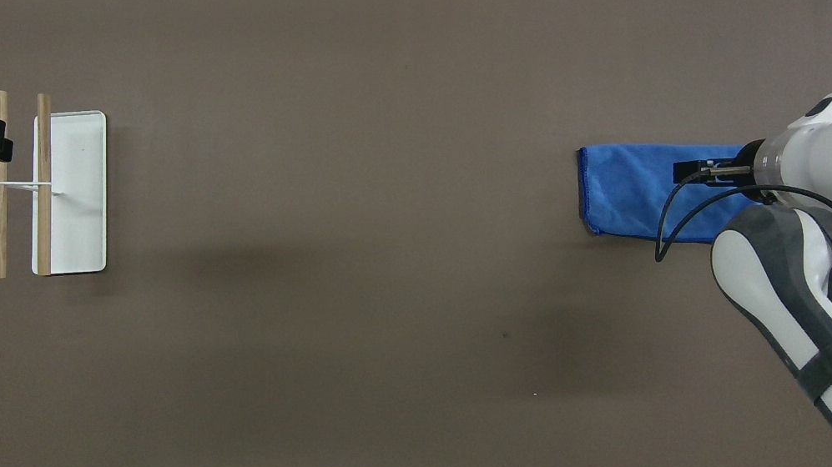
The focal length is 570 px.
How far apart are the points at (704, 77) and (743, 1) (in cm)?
13.7
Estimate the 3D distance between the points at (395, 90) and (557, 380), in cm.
49.1
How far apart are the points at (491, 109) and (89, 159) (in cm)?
60.7
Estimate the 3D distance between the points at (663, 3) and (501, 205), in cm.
40.5
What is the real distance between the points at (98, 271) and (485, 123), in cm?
61.5
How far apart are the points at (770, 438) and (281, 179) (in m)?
0.799
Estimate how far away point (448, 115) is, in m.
0.876
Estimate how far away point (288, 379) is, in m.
0.824
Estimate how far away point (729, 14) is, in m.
0.884
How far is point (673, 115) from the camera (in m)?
0.871
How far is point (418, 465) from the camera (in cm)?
81.3
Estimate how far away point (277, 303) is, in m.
0.842
